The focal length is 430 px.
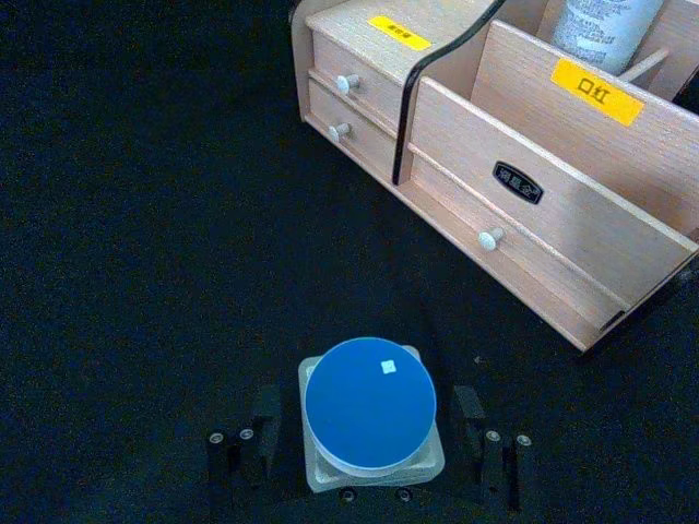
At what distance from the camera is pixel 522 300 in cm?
26.0

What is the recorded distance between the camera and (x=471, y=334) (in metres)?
0.251

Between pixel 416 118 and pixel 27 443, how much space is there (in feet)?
0.904

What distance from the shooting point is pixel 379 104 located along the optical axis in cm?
28.3

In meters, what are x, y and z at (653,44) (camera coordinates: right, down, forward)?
(0.177, -0.126, 0.245)

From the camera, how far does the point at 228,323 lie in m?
0.254

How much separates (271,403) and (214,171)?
0.226 meters

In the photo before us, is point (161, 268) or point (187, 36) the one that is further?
point (187, 36)

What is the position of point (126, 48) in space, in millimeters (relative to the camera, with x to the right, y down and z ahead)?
(-218, -212, 422)

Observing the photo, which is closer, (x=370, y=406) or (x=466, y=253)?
(x=370, y=406)

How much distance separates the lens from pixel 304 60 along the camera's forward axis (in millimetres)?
316

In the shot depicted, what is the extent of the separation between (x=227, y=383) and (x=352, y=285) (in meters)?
0.093

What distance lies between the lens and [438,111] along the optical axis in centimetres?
24.4

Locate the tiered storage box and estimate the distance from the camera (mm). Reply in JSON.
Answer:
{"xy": [524, 153], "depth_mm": 212}

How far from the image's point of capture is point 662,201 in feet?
0.748

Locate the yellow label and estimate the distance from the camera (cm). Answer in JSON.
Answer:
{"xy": [595, 90], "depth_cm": 22.4}

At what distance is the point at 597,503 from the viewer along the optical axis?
20.2cm

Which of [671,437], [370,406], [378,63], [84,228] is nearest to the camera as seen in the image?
[370,406]

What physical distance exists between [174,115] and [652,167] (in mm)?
345
